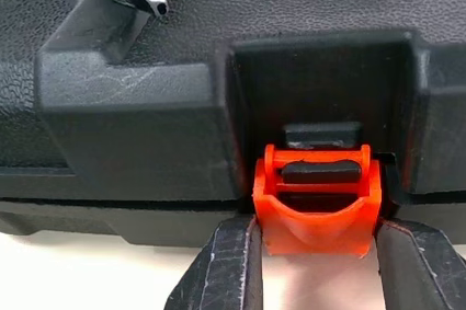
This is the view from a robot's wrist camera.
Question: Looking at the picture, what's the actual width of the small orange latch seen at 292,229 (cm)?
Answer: About 2.6 centimeters across.

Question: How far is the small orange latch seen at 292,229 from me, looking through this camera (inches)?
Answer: 3.8 inches.

